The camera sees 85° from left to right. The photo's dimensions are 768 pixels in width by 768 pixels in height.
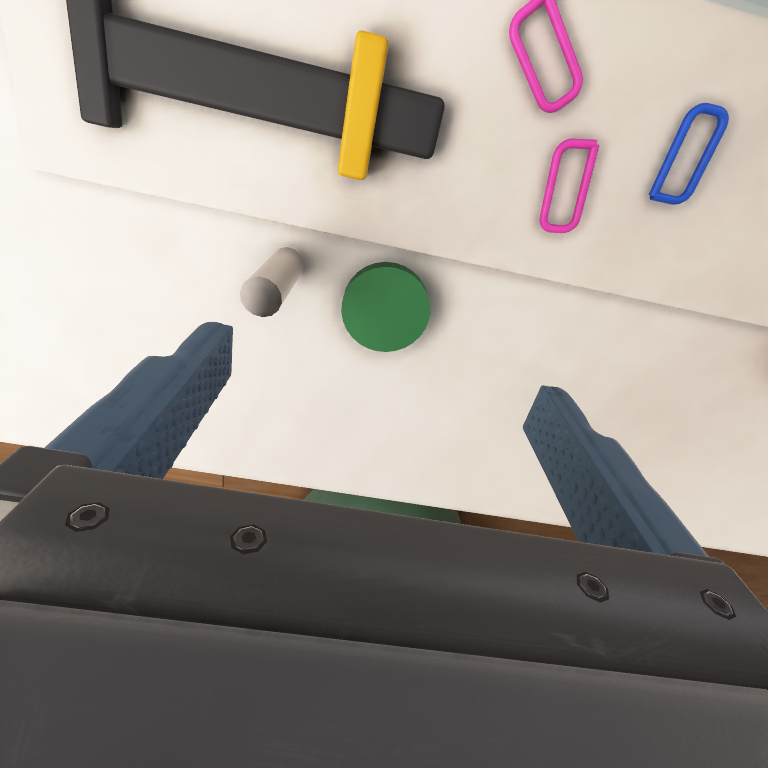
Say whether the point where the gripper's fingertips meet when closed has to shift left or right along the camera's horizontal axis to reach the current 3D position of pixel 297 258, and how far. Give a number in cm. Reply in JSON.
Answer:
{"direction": "left", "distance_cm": 4.2}

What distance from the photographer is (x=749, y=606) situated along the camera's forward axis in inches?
2.56

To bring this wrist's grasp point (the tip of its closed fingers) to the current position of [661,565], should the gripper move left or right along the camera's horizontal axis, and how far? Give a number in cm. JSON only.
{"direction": "right", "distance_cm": 4.4}

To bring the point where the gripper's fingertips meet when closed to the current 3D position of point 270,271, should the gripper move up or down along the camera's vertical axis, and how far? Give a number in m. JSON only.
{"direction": "up", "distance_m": 0.043}

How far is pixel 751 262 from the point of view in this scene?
0.664ft

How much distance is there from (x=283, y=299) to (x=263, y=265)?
21mm

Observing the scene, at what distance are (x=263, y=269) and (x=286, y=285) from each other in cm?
1.1

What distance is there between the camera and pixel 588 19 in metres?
0.157

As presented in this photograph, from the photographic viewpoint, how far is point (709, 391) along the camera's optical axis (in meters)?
0.242

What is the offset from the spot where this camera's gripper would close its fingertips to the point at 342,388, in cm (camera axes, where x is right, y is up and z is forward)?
(-2.5, -0.4, 8.8)

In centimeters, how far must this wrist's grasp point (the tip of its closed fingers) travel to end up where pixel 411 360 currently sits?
8.1

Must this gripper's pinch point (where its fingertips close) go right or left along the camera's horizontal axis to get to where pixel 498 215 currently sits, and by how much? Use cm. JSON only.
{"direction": "right", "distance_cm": 5.1}

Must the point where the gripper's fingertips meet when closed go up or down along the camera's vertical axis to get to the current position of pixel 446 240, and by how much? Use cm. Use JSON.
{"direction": "up", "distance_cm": 6.6}

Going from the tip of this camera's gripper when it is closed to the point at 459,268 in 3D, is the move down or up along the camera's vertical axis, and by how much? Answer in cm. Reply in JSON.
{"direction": "up", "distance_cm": 5.5}

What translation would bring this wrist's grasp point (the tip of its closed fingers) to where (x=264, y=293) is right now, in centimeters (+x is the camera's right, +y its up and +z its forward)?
(-4.7, 3.3, 0.6)

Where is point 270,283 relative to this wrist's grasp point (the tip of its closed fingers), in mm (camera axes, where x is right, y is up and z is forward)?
(-44, 36, 4)

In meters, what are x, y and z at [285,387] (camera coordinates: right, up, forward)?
(-0.057, -0.002, 0.240)

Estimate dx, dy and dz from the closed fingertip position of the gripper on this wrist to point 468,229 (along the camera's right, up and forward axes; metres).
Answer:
(0.038, 0.070, 0.042)

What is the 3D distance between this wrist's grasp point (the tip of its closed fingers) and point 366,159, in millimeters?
91

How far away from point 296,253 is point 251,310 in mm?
51
